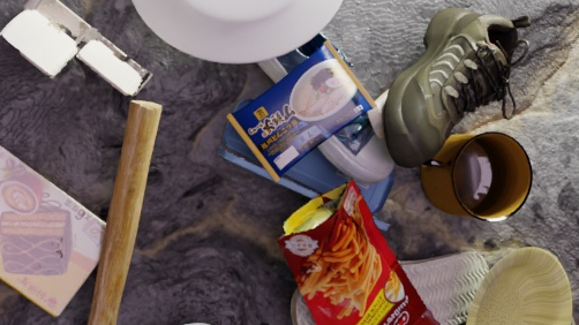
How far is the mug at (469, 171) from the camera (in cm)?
122.0
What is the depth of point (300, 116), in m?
1.104
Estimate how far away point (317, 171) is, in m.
1.141
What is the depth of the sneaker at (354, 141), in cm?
116.7
